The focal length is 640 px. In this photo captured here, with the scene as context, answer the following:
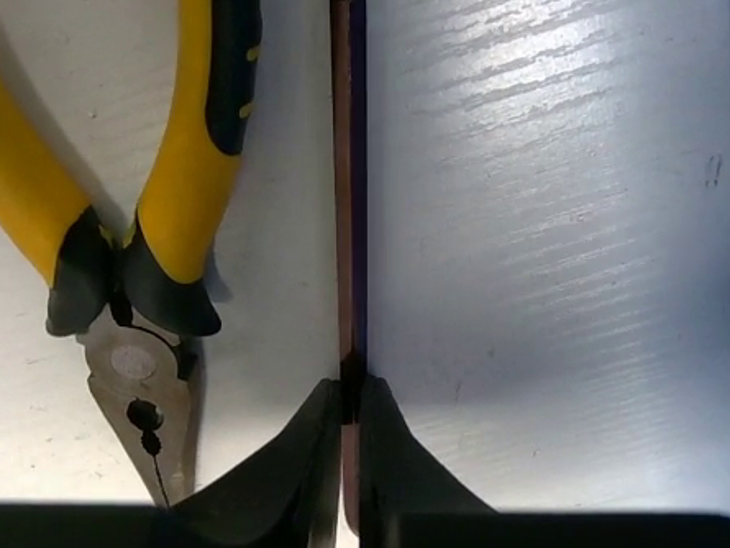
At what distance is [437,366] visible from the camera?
0.472 feet

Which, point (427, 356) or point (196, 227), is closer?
point (196, 227)

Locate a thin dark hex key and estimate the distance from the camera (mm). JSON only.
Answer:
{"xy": [346, 153], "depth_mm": 117}

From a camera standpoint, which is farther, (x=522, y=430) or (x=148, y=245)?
(x=522, y=430)

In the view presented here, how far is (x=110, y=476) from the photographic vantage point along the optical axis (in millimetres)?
164

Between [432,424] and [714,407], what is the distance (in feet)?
0.222

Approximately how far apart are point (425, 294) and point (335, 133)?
38mm

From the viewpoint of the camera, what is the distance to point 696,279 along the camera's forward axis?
0.131m

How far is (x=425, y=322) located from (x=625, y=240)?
4.4 centimetres

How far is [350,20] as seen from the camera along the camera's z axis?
0.106 m

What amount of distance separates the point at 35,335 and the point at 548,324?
11.2 centimetres

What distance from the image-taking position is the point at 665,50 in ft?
0.355

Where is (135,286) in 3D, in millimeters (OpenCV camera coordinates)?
(-42, 2, 119)

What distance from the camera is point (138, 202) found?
0.375 ft

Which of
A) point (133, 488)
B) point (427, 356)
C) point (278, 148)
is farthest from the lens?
point (133, 488)

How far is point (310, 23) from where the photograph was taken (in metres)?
0.107

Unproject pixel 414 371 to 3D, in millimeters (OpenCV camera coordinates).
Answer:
(11, 22, 145)

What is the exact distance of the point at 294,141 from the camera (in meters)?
0.117
